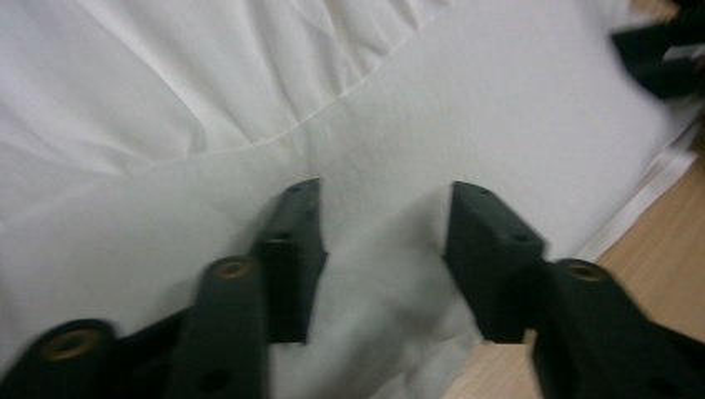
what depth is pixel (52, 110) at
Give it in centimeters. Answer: 10.4 cm
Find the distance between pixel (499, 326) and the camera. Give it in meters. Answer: 0.081 m
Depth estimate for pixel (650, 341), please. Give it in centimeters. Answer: 5.4 cm
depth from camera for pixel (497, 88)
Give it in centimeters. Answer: 19.7 cm
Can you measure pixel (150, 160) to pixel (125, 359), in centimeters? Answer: 6.8 cm
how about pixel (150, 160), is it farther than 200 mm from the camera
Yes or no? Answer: No
